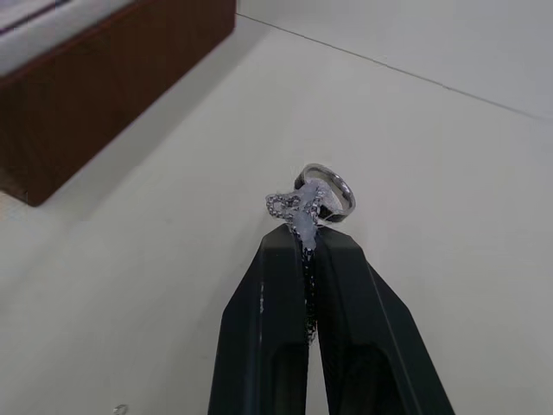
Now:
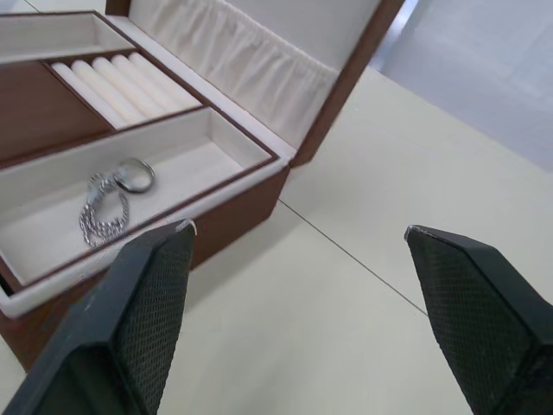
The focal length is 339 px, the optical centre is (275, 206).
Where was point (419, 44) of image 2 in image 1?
out of view
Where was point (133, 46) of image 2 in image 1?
out of view
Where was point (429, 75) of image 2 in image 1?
out of view
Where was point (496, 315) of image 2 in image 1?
on the gripper
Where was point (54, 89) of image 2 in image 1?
out of view
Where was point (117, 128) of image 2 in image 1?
out of view
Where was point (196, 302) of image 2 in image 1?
[191, 114]
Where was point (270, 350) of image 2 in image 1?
[284, 135]
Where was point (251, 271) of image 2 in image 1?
[239, 79]
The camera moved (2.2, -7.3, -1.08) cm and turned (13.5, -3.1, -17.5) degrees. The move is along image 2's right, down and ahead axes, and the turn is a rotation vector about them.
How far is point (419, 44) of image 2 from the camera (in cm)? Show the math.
In image 1: out of view, so can't triangulate
Depth by eye ~ 66.9 cm
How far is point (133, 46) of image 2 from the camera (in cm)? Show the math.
In image 1: out of view, so can't triangulate
Depth by eye ~ 26.3 cm
